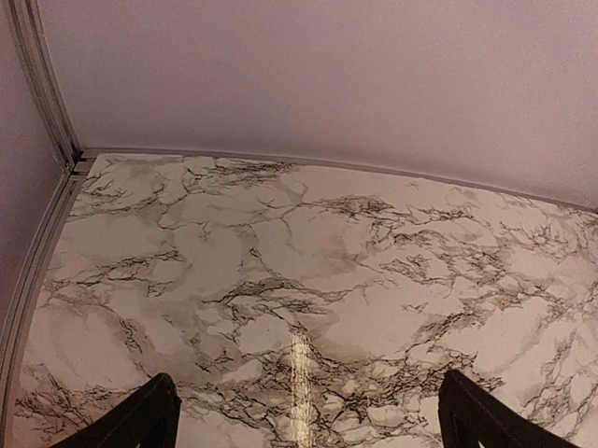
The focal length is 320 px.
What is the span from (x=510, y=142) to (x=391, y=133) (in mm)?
219

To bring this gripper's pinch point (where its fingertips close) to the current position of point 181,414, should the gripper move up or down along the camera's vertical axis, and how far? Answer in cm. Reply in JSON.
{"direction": "down", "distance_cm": 11.4}

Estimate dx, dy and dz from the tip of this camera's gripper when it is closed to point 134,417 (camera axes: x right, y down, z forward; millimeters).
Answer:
(-47, -3, -27)

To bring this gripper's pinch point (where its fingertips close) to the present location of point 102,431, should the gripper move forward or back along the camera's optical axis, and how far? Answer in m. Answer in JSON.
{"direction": "back", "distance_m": 0.038}

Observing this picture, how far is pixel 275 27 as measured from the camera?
11.93 inches

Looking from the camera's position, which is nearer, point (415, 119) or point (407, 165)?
point (415, 119)

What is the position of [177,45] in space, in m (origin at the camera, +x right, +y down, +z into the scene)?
(-0.150, -0.219, 0.308)

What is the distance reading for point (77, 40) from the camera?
273 millimetres

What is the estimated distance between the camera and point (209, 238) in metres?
0.348

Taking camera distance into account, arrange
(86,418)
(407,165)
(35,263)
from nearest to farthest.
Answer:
(86,418), (35,263), (407,165)

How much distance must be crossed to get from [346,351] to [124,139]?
42.3 cm

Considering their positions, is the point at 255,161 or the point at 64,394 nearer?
the point at 64,394

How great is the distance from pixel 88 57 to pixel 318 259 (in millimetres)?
393

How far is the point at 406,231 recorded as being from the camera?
404 mm

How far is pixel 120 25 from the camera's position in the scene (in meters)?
0.273

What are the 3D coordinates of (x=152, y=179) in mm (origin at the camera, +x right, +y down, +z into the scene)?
(-202, -67, 382)

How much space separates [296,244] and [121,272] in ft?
0.667

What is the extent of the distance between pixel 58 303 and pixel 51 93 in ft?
0.950

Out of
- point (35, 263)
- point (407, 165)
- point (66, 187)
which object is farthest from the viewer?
point (407, 165)

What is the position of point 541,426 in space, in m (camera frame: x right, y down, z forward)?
(0.299, 0.247, 0.266)

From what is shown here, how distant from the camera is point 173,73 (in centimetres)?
33.8

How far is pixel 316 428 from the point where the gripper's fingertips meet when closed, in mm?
205

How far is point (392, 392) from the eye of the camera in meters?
0.281

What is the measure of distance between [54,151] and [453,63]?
583 mm

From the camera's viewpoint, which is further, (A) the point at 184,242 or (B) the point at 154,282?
(A) the point at 184,242

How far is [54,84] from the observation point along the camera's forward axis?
0.310m

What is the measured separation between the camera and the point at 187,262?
12.83 inches
